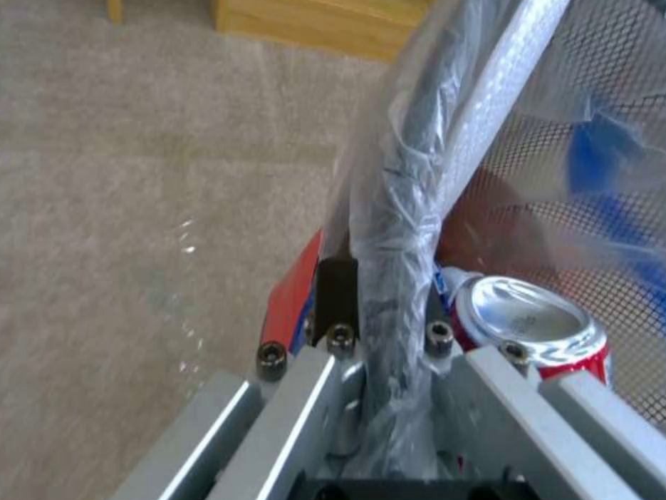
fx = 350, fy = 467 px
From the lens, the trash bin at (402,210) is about 11 cm away.
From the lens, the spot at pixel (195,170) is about 56 cm away.
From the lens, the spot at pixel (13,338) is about 39 cm away.
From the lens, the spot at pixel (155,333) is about 44 cm away.
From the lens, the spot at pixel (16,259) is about 42 cm away.
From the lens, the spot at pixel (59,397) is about 38 cm away.
